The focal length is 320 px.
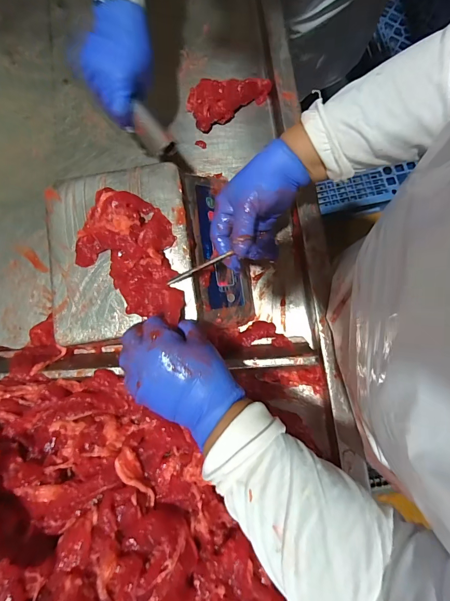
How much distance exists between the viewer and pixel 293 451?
0.964 ft

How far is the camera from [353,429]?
0.460 m

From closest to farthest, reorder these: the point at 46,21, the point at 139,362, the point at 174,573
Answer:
the point at 139,362
the point at 174,573
the point at 46,21

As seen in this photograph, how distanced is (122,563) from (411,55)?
601 mm

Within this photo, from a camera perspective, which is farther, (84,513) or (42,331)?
(42,331)

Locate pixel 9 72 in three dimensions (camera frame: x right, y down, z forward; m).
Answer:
(-0.404, -0.434, 0.585)

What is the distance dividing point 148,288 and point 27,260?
0.299m

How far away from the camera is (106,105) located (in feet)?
1.400

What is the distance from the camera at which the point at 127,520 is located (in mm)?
401

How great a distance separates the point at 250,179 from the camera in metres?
0.366

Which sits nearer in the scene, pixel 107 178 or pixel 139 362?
pixel 139 362

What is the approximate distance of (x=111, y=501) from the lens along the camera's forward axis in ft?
1.307

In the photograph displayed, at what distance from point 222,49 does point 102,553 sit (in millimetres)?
782

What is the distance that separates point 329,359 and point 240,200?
0.859 feet

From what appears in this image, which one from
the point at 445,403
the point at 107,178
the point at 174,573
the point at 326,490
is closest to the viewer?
the point at 445,403

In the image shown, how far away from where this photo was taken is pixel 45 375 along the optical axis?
47.3 cm

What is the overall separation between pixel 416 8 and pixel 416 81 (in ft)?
4.206

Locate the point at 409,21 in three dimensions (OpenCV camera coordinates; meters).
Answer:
(0.688, -1.048, 1.079)

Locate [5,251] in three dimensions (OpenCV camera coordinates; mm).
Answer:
(-377, -91, 566)

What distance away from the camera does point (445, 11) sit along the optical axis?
1042 millimetres

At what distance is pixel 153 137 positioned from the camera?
427mm

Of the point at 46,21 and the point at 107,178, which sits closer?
the point at 107,178

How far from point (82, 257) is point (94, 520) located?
302mm
